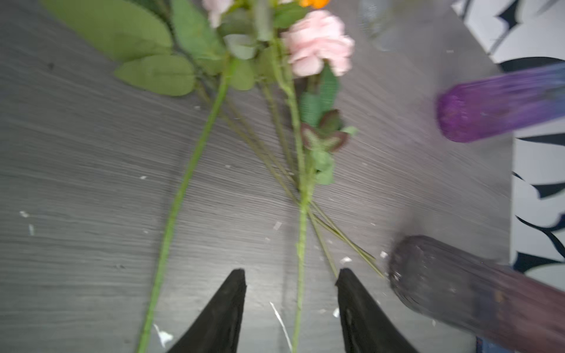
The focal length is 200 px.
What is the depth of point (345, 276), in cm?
8.6
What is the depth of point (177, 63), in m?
0.167
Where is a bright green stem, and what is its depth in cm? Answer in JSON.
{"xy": [177, 204], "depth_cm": 17.0}
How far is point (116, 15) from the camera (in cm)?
14.7
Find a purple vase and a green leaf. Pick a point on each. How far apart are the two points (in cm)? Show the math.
Purple vase: pixel (489, 107), depth ≈ 32.5 cm
Green leaf: pixel (161, 74), depth ≈ 16.6 cm
Offset across the image ≈ 44.0 cm
Depth offset = 32.5 - 16.6 = 15.9 cm
Straight-line distance = √(offset across the image² + depth offset²) = √(44.0² + 15.9²) = 46.8 cm
